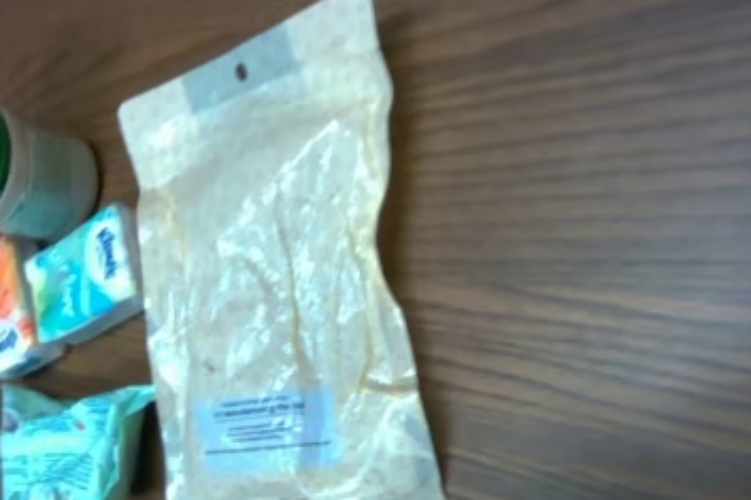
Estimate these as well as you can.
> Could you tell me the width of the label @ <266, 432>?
approx. 3.1 centimeters
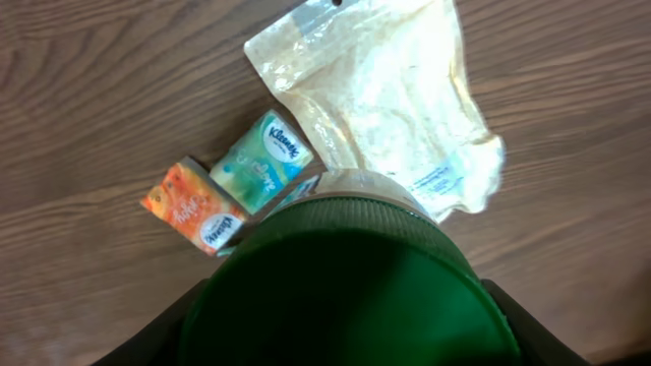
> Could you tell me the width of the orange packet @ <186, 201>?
approx. 5.0 centimeters
